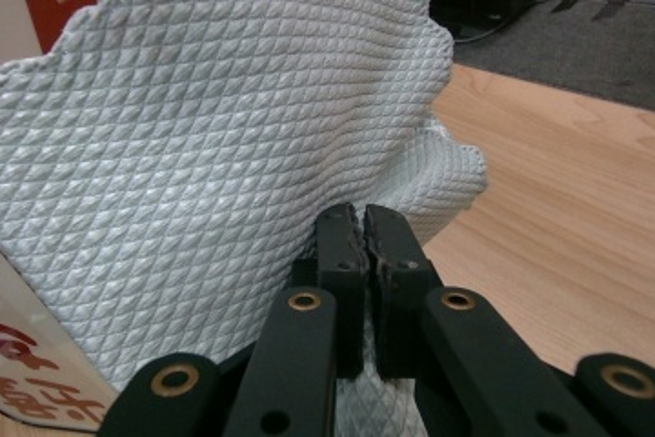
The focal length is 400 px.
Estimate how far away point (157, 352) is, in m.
0.085
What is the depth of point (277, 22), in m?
0.080
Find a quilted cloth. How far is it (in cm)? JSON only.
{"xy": [153, 150], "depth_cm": 7.9}
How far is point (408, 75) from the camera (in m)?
0.110
